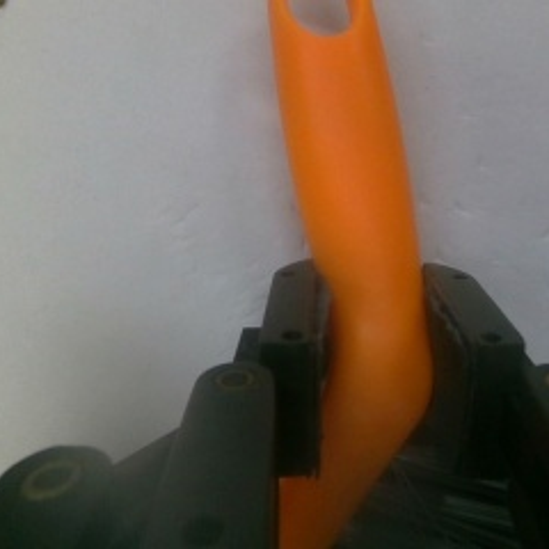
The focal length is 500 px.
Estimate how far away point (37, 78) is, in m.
0.128
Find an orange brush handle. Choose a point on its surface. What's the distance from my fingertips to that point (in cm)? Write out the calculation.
Where the fingertips would meet: pixel (363, 302), depth ≈ 11.2 cm
Orange brush handle: pixel (344, 136), depth ≈ 8.7 cm
Ahead = object depth − fingertip depth = 8.7 − 11.2 = -2.5 cm
Right of the fingertips ≈ -0.5 cm
Down from the fingertips ≈ -3.1 cm
Distance = √(ahead² + right² + down²) = √((-2.5)² + (-0.5)² + (-3.1)²) = 4.0 cm
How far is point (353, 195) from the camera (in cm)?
8.6
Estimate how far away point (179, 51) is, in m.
0.128
